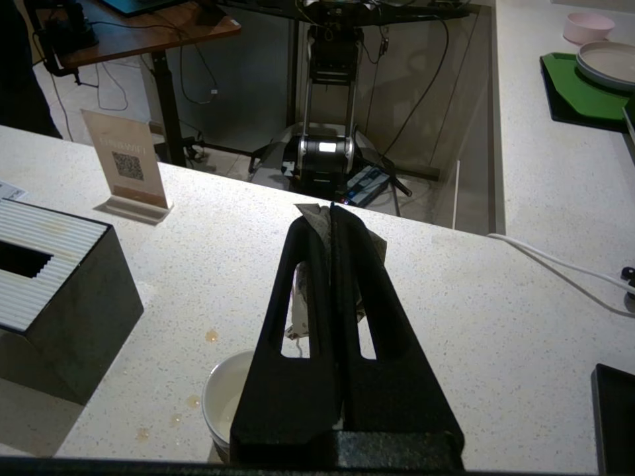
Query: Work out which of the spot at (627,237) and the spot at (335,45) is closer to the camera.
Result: the spot at (627,237)
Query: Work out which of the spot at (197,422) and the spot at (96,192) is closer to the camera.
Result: the spot at (197,422)
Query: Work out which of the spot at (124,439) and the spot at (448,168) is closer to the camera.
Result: the spot at (124,439)
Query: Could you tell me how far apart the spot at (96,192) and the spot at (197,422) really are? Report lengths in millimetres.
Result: 431 millimetres
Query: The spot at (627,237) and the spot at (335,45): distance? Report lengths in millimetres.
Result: 964 millimetres
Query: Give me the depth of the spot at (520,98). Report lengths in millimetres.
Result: 949 millimetres
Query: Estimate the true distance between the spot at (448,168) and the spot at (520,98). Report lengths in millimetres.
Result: 728 millimetres
